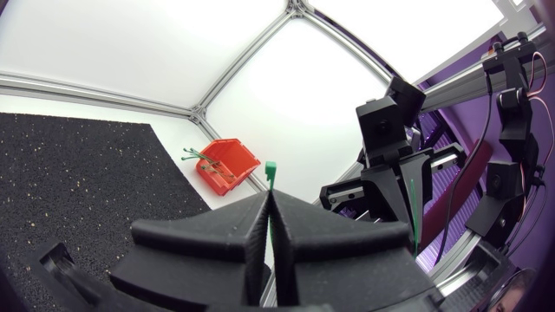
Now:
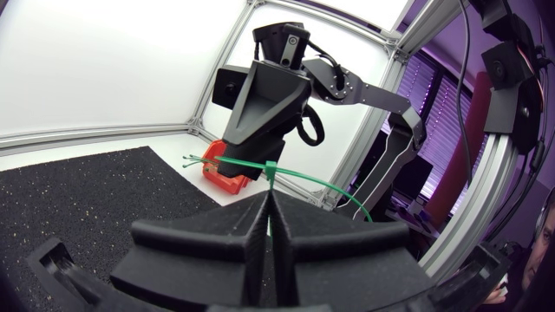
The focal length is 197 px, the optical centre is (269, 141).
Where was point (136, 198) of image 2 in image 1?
[129, 179]
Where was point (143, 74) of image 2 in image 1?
[165, 51]
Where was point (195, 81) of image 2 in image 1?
[211, 72]
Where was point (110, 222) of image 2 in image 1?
[100, 199]
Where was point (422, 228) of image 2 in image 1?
hidden
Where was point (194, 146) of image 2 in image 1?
[192, 135]
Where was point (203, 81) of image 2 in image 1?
[218, 74]
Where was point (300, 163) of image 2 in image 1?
[288, 181]
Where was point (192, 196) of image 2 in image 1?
[182, 189]
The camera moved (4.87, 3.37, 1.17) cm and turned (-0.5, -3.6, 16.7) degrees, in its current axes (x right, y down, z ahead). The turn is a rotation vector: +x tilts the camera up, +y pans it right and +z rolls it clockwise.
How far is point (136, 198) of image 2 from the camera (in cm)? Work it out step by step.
Match in image 1: (129, 179)
Lens distortion: too large to triangulate
Depth ≈ 35.5 cm
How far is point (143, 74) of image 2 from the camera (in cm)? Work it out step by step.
Match in image 1: (165, 51)
Lens distortion: too large to triangulate
Depth ≈ 55.7 cm
